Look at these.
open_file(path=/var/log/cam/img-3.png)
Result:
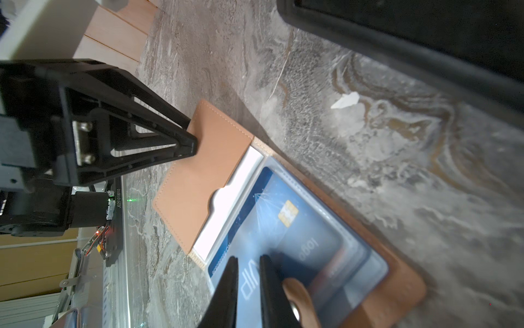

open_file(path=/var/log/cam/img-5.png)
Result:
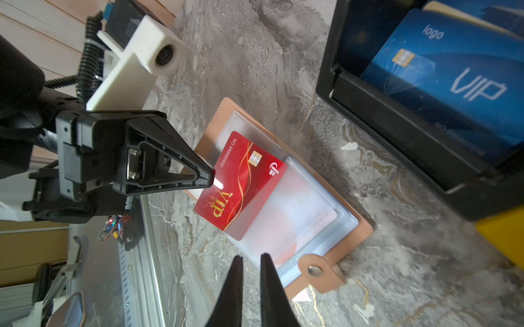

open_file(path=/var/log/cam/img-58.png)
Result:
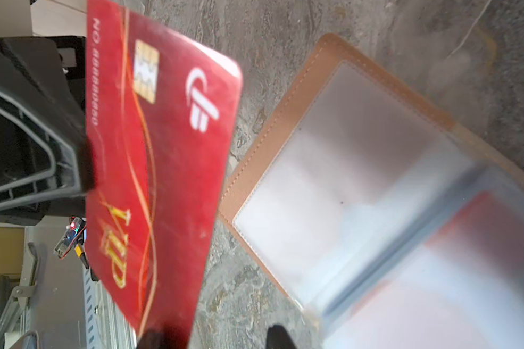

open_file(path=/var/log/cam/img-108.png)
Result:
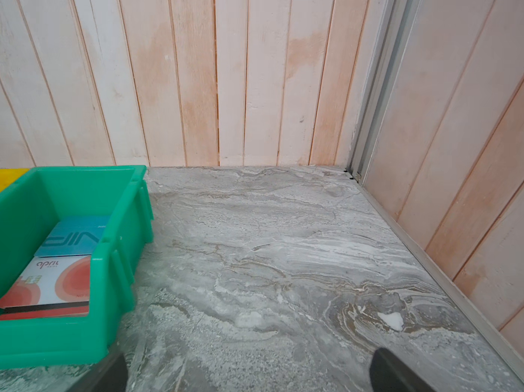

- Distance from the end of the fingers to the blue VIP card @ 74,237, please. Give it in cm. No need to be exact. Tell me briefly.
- 26 cm in a straight line.
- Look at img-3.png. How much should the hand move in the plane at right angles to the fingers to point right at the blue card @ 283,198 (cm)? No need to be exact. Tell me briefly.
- You'd go 2 cm to the right and 3 cm up.
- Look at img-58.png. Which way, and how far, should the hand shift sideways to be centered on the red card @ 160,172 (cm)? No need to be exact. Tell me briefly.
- Roughly 1 cm to the left for the red card @ 160,172.
